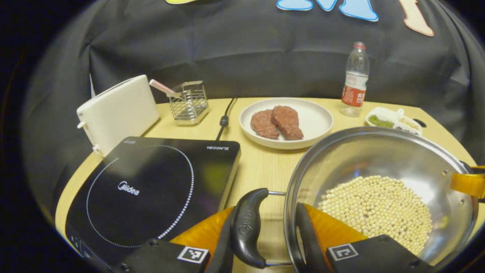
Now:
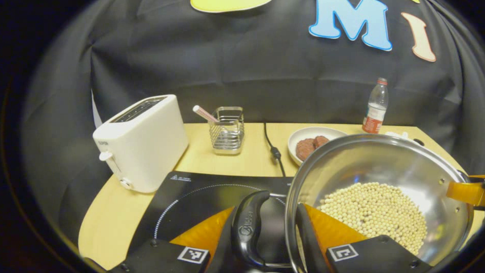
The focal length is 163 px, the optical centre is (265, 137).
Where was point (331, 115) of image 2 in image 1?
[310, 90]
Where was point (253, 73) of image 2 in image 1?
[222, 50]
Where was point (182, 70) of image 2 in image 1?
[161, 54]
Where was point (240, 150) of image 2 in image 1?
[199, 121]
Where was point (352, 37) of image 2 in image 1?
[327, 8]
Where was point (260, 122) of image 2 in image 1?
[231, 98]
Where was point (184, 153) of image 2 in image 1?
[153, 125]
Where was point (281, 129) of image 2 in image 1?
[248, 102]
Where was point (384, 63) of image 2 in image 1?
[370, 34]
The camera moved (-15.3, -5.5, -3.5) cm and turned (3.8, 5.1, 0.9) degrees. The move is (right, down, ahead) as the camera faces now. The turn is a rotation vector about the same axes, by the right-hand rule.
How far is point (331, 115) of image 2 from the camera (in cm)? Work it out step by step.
Match in image 1: (310, 90)
Lens distortion: too large to triangulate
Depth by eye ~ 59.7 cm
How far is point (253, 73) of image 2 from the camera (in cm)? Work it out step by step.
Match in image 1: (222, 50)
Lens distortion: too large to triangulate
Depth by eye ~ 50.8 cm
